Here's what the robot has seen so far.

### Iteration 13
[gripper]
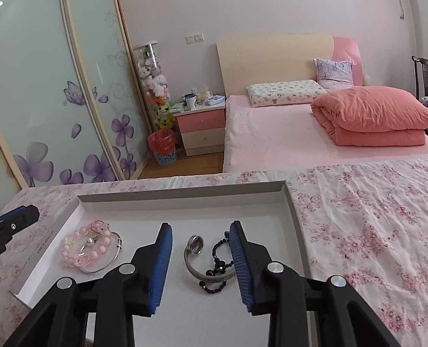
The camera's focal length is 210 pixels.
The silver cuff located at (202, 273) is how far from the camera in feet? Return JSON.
{"value_ft": 0.7}
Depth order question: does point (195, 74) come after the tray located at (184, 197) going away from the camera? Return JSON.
{"value": true}

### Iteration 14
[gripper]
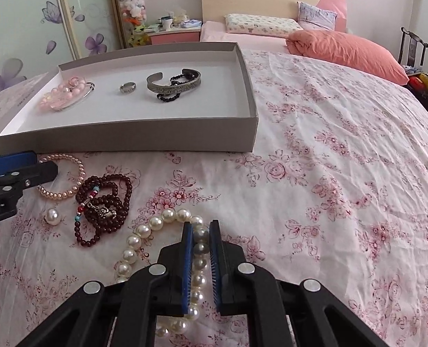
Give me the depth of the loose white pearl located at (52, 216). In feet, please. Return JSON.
{"value_ft": 0.4}
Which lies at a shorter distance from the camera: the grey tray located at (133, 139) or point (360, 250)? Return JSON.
{"value": "point (360, 250)"}
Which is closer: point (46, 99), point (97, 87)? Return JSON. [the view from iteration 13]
{"value": "point (46, 99)"}
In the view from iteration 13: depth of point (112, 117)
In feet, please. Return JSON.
{"value_ft": 5.2}

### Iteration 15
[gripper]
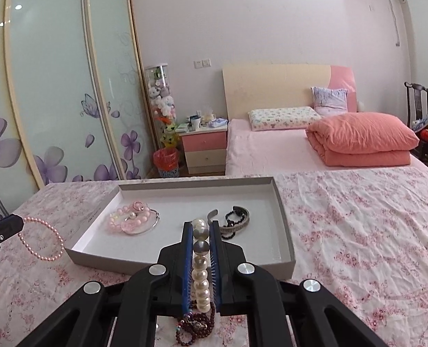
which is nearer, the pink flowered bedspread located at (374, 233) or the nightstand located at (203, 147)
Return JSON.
{"value": "pink flowered bedspread"}
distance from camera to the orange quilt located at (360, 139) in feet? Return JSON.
{"value_ft": 3.2}
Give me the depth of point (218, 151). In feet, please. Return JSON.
{"value_ft": 6.8}
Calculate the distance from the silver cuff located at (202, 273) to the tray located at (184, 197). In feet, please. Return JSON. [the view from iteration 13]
{"value_ft": 0.4}
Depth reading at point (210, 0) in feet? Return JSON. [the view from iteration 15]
{"value_ft": 5.6}
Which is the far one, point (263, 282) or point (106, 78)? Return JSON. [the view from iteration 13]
{"value": "point (106, 78)"}
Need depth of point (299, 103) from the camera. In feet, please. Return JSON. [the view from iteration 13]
{"value_ft": 5.1}
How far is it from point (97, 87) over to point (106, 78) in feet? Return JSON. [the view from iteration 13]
{"value_ft": 0.6}
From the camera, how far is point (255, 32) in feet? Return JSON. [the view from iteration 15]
{"value_ft": 6.0}
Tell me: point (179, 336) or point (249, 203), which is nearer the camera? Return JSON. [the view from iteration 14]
{"value": "point (179, 336)"}
